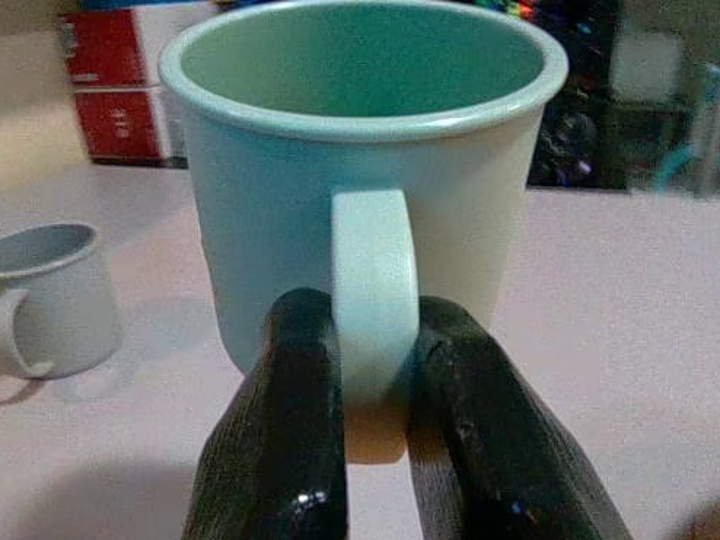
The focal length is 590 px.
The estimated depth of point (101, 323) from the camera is 14 in.
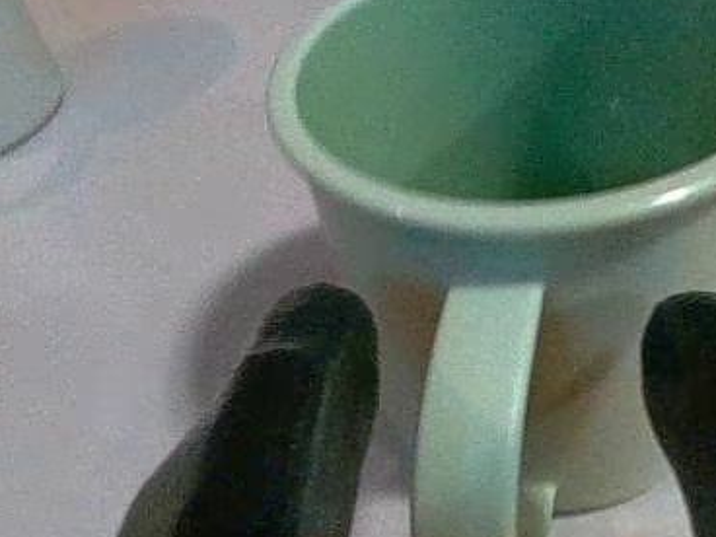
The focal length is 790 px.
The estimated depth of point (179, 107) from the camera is 11 in.
